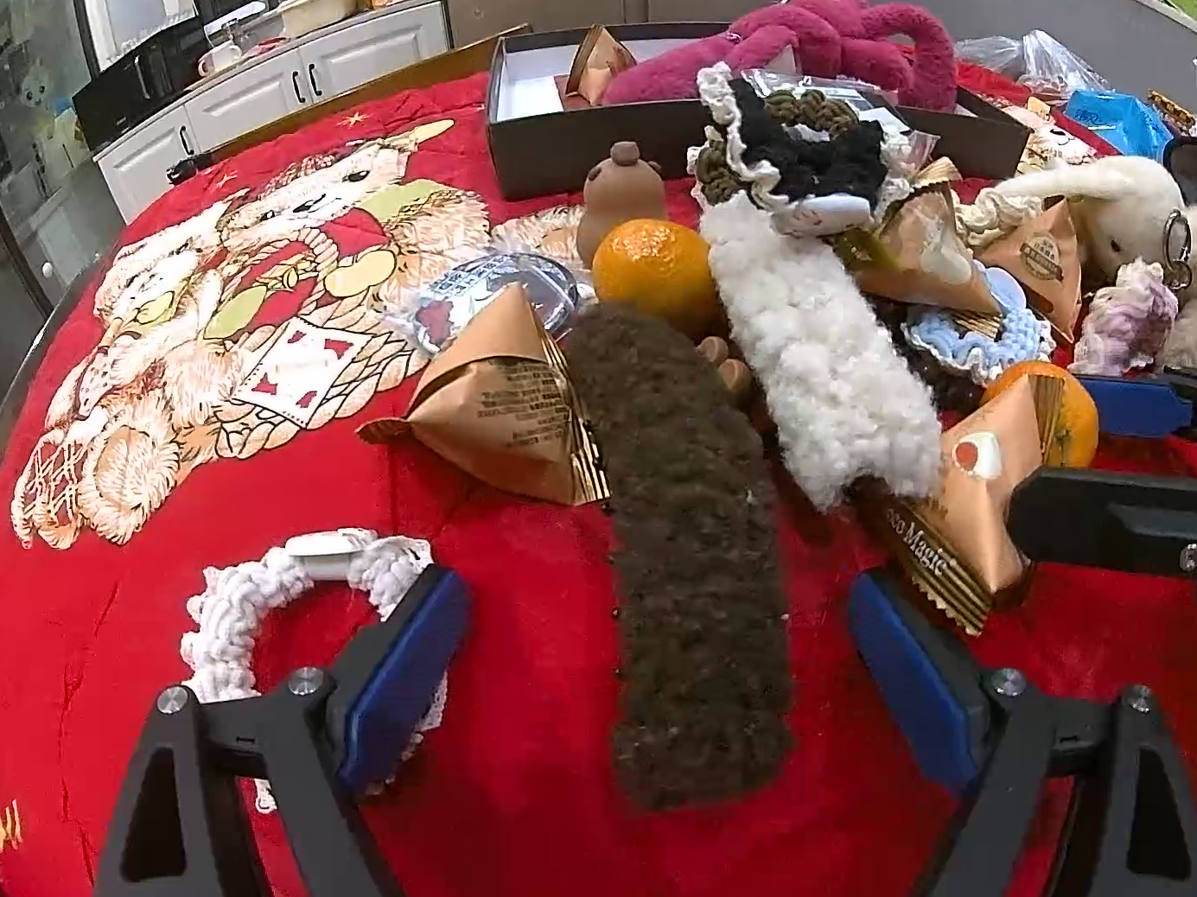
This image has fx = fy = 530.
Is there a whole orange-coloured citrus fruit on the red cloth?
Yes, there is.

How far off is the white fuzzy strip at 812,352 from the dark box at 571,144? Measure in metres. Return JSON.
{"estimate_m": 0.16}

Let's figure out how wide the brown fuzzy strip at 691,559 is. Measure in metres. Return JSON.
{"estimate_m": 0.03}

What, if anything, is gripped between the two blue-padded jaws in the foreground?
Nothing; the jaws are open.

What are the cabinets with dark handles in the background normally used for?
They are normally used for storing household items.

